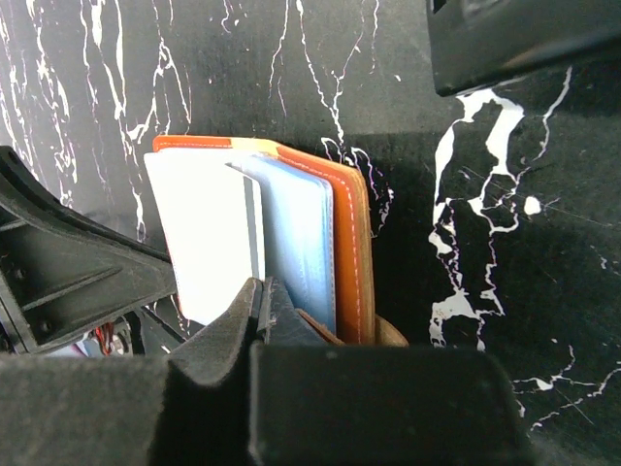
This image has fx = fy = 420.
Prompt: i need the depth for the point at column 367, row 70
a: 25.8 centimetres
b: 13.0 centimetres
Response: b: 13.0 centimetres

Prompt: The point at column 522, row 275 is how far from the point at column 367, row 70?
a: 30.3 centimetres
b: 15.0 centimetres
c: 7.4 centimetres
d: 61.2 centimetres
Response: c: 7.4 centimetres

Prompt: How far does the point at column 377, row 170 lie from the point of view of this shot?
a: 27.7 centimetres
b: 55.6 centimetres
c: 13.8 centimetres
Response: c: 13.8 centimetres

Prompt: Estimate the camera's range to the point at column 550, row 19.
a: 3.6 centimetres
b: 7.4 centimetres
c: 5.2 centimetres
Response: c: 5.2 centimetres

Prompt: Next: the point at column 406, row 240 or the point at column 522, row 275, which is closer to the camera?
a: the point at column 522, row 275
b: the point at column 406, row 240
Response: a: the point at column 522, row 275

Prompt: How much distance separates the camera from the point at column 420, row 27?
a: 33.1 centimetres
b: 19.6 centimetres
c: 11.6 centimetres
d: 55.8 centimetres
Response: c: 11.6 centimetres

Prompt: What's the camera depth reading for the point at column 408, row 134?
a: 7.6 centimetres
b: 12.7 centimetres
Response: b: 12.7 centimetres

